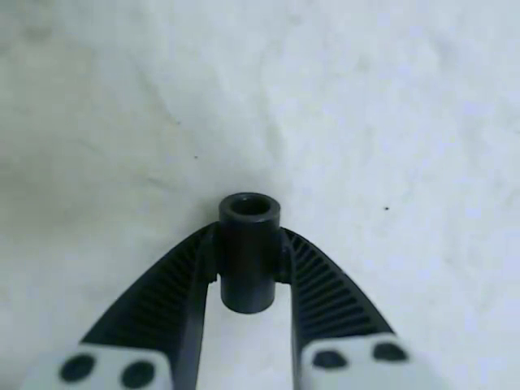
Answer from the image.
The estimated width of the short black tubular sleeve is 22 millimeters.
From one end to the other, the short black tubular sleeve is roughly 41 millimeters.
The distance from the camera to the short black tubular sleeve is 119 millimeters.
